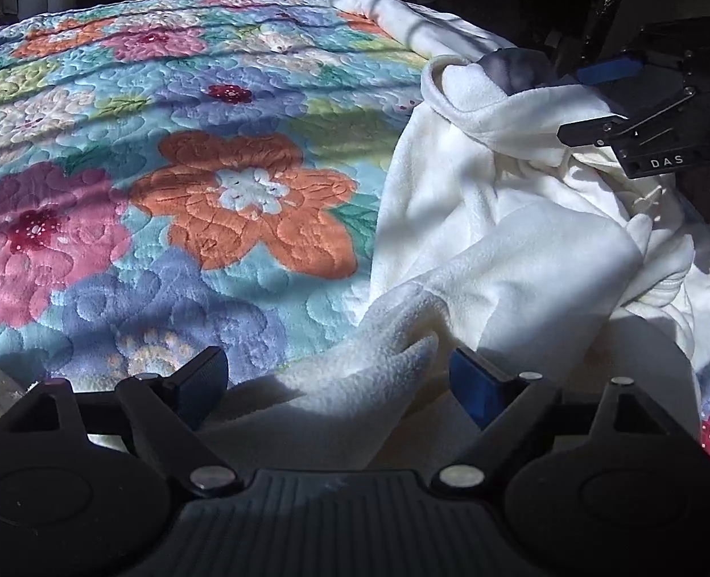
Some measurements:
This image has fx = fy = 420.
Not the pixel distance, the real one: how far is the flower-patterned quilt at (193,153) from the spot at (310,201), in centimetres? A rough figure will do. Format: JSON
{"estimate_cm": 11}

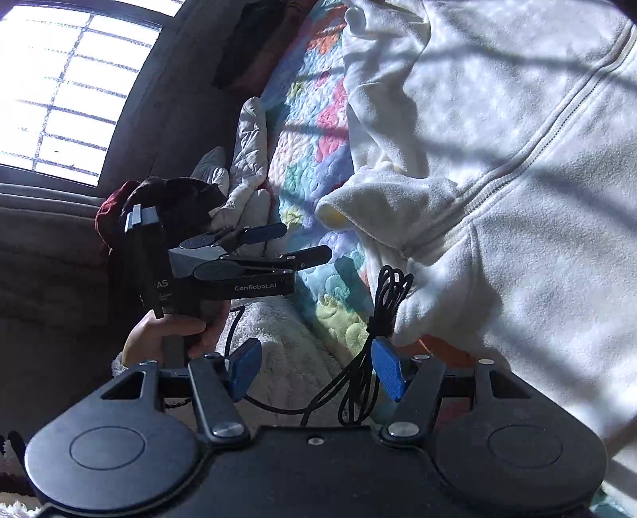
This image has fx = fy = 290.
Not the pixel distance, the real one: how far is the jacket at (498,159) from the spot at (77,327), in centimetres? A rough figure will do. Format: JSON
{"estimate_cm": 94}

